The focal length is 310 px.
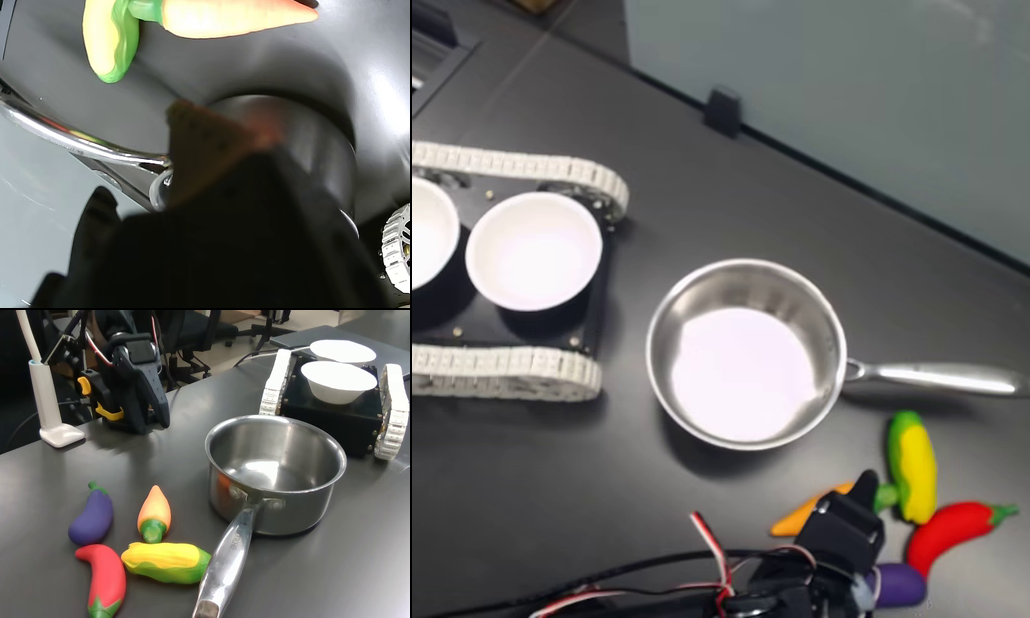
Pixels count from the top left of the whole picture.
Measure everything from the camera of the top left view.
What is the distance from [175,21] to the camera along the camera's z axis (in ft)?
0.671

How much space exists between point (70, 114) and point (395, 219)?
0.467 m

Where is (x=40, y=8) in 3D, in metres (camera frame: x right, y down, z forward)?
(-0.191, -0.172, 0.284)

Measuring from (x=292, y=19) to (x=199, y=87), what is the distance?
0.137 meters

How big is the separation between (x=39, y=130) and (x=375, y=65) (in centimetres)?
30.8

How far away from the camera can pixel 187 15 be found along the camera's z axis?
20.0 cm

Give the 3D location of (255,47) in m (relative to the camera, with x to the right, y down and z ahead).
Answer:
(0.043, -0.091, 0.251)

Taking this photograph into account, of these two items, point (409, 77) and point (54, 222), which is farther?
point (54, 222)

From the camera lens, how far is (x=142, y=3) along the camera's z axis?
0.699ft

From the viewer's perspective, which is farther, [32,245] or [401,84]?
[32,245]

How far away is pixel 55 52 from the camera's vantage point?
0.336 m

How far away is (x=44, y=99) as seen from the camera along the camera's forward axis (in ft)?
1.399

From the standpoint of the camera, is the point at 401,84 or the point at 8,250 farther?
the point at 8,250

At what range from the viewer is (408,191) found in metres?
0.309

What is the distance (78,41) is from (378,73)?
1.015 feet

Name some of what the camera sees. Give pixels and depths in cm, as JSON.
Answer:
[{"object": "carrot", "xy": [230, 13], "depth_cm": 19.5}, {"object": "corn", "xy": [109, 30], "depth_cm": 23.0}]

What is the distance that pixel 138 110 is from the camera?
37.3 cm

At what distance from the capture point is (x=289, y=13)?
0.630ft
